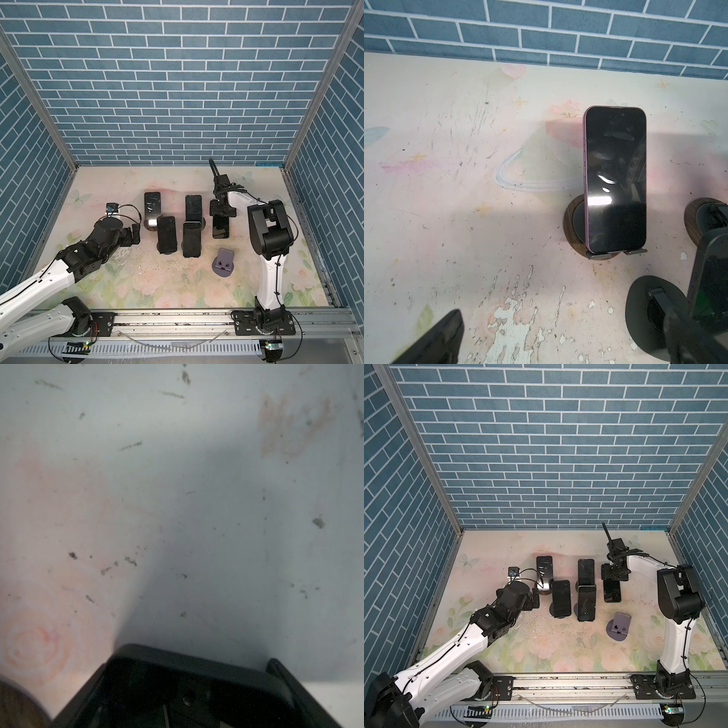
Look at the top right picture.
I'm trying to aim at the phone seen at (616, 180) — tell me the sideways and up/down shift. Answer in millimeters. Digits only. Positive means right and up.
[61, 5]

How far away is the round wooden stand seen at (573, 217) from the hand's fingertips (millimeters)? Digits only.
195

